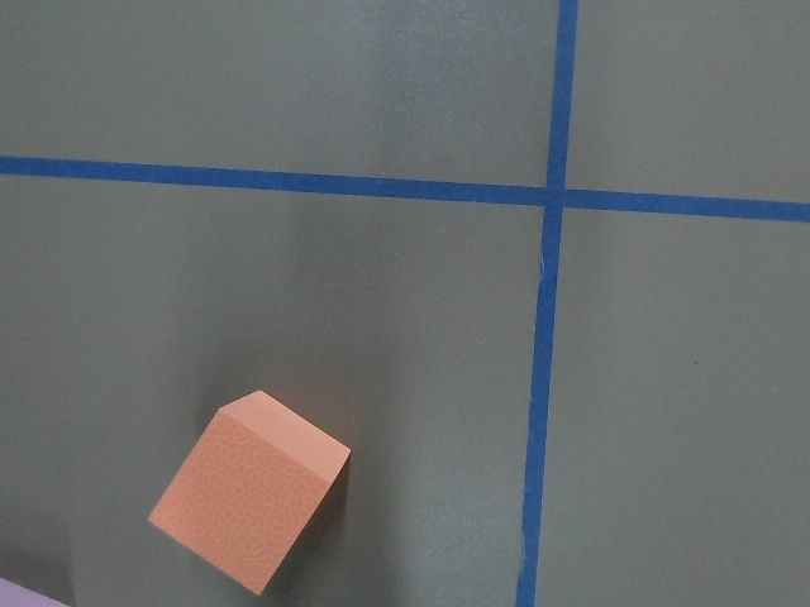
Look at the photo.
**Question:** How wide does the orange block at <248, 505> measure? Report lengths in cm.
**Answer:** 5.9

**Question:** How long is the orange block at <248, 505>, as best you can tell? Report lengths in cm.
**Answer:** 8.4

